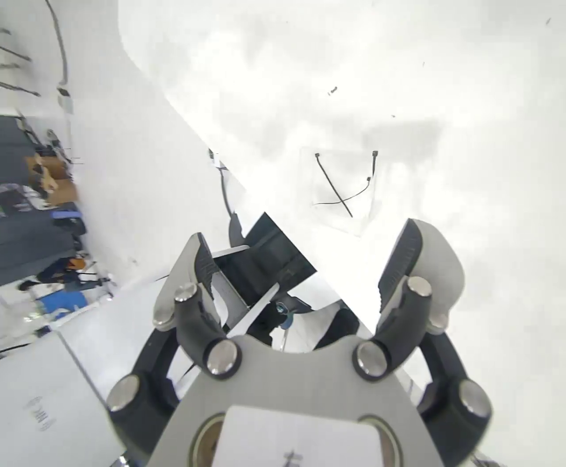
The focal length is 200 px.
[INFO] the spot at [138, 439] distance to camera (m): 0.052
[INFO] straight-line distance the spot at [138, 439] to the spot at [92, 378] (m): 0.351
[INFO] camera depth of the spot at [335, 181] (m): 0.270
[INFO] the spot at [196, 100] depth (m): 0.359
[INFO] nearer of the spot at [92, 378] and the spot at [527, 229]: spot at [527, 229]
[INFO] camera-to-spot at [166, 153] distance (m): 1.673
